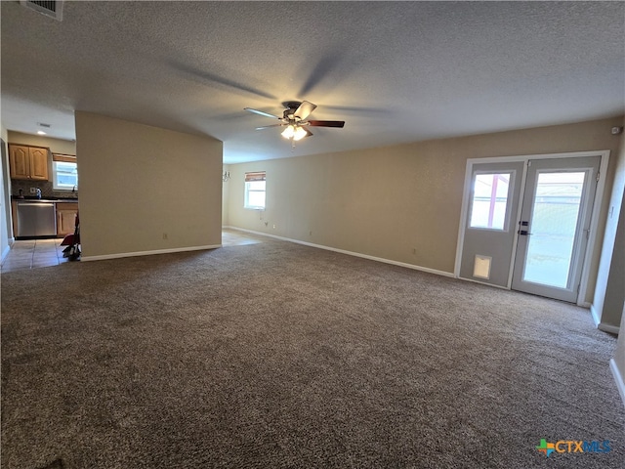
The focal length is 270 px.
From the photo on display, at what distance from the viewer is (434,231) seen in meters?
5.01

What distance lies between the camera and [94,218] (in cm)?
462

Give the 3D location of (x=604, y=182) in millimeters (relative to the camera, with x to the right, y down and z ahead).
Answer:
(3668, -657, 3436)

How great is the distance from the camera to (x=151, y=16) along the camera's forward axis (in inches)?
75.1

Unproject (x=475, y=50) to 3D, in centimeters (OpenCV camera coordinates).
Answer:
(127, -144, 213)

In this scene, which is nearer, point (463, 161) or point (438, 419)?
point (438, 419)

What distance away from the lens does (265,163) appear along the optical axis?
8430 millimetres

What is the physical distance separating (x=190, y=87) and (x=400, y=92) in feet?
7.65

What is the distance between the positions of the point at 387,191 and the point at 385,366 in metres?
4.18

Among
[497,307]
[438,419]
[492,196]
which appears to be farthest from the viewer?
[492,196]

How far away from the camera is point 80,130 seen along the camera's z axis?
4.33 meters

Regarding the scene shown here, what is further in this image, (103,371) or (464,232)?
(464,232)

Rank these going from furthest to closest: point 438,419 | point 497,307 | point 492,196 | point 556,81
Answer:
point 492,196 → point 497,307 → point 556,81 → point 438,419

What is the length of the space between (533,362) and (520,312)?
1323 millimetres

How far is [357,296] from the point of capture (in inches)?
142

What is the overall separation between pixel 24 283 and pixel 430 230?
6.08 m

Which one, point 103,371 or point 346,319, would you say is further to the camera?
point 346,319

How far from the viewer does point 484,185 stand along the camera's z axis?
4434 mm

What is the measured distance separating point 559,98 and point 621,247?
170 cm

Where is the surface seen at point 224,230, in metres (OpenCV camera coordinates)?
(-3.03, -0.15, 9.36)

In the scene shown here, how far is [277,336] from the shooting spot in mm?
2465

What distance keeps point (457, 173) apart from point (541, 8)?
10.6 feet

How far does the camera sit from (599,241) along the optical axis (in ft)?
11.4
